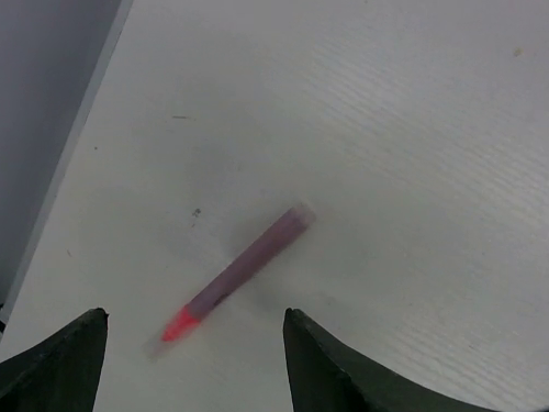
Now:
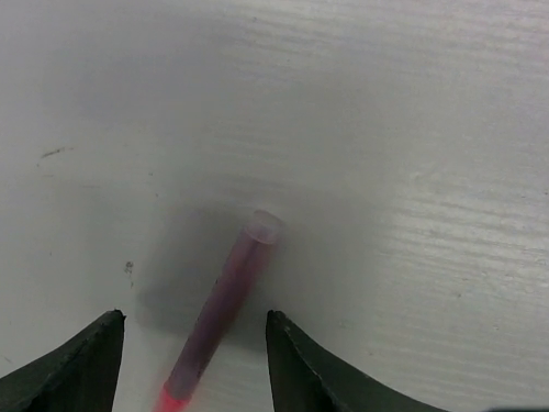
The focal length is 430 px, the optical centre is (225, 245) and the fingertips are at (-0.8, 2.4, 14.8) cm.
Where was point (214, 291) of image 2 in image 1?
[249, 250]
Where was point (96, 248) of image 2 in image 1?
[178, 192]
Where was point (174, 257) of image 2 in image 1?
[232, 215]
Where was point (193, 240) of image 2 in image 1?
[251, 207]
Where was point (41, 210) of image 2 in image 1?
[152, 152]
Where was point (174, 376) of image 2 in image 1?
[196, 300]
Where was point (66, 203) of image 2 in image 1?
[172, 154]
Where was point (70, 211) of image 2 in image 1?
[173, 160]
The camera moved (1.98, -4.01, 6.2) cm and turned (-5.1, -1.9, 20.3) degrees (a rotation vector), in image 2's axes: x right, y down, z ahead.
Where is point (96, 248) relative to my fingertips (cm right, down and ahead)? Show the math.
In image 1: (178, 192)
Lens distortion: small
With the camera's turn undone = (178, 192) rotated by (5.1, 1.9, -20.3) degrees = (169, 171)
Disparity in y = 171 − 248 = -77 px
Pixels from centre = 171 − 245 = -74 px
Depth = (focal length × move down − pixels from centre × move ahead) / disparity = (430 × (-4.01) − (-74) × 6.2) / (-77) = (-1724.3 − (-458.8)) / (-77) = -1265.5 / (-77) = 16.4 cm
Right of the camera = (x − centre x) × depth / focal length = (96 − 225) × 16.4 / 430 = -4.9 cm
Down from the camera = (y − centre y) × depth / focal length = (248 − 245) × 16.4 / 430 = 0.1 cm
Offset = (right, down, depth) − fingertips = (-4.9, 0.1, 16.4) − (-0.8, 2.4, 14.8) = (-4.1, -2.3, 1.6) cm
Would the fingertips close on that exact spot? no
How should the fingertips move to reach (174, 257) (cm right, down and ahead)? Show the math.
In image 1: (232, 215)
Lens distortion: small
With the camera's turn undone = (232, 215) rotated by (5.1, 1.9, -20.3) degrees = (228, 174)
Disparity in y = 174 − 257 = -83 px
Pixels from centre = 174 − 245 = -71 px
Depth = (focal length × move down − pixels from centre × move ahead) / disparity = (430 × (-4.01) − (-71) × 6.2) / (-83) = (-1724.3 − (-440.2)) / (-83) = -1284.1 / (-83) = 15.5 cm
Right of the camera = (x − centre x) × depth / focal length = (174 − 225) × 15.5 / 430 = -1.8 cm
Down from the camera = (y − centre y) × depth / focal length = (257 − 245) × 15.5 / 430 = 0.4 cm
Offset = (right, down, depth) − fingertips = (-1.8, 0.4, 15.5) − (-0.8, 2.4, 14.8) = (-1.0, -2.0, 0.7) cm
Would the fingertips close on that exact spot? no
